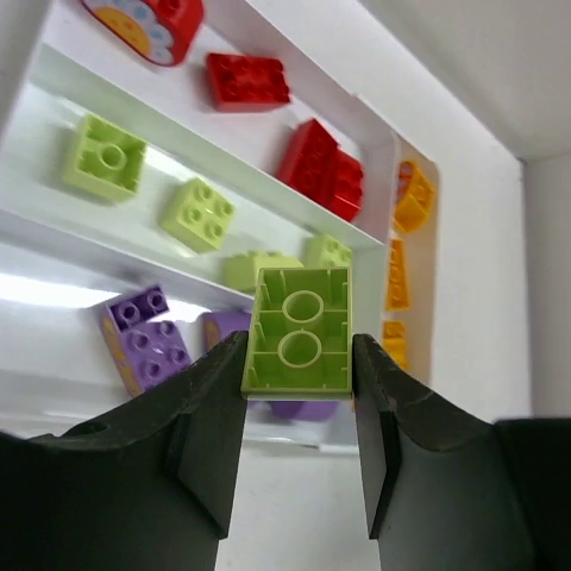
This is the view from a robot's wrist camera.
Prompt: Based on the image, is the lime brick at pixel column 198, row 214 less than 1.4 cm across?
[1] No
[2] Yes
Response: 1

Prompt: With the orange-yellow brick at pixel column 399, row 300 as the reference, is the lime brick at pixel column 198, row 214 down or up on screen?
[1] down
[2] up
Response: 2

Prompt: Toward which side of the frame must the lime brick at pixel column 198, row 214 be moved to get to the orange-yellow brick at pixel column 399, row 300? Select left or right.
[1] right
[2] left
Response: 1

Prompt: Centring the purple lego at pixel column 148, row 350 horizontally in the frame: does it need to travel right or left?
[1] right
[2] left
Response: 1

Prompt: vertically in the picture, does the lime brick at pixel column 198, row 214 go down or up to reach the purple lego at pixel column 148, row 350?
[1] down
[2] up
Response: 1

